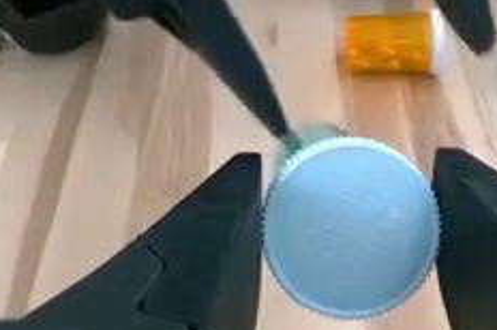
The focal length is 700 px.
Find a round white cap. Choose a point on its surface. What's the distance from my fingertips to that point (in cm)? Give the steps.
Where the fingertips would meet: at (344, 182), depth ≈ 10.9 cm
Round white cap: at (350, 211), depth ≈ 9.6 cm
Forward = object depth - fingertip depth = 9.6 - 10.9 = -1.3 cm
Right of the fingertips ≈ 0.0 cm
Down from the fingertips ≈ 0.2 cm
Straight-line distance = √(forward² + right² + down²) = √((-1.3)² + 0.0² + 0.2²) = 1.3 cm
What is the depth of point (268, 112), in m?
0.180
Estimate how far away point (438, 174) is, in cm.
9.8
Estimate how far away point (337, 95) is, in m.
0.491
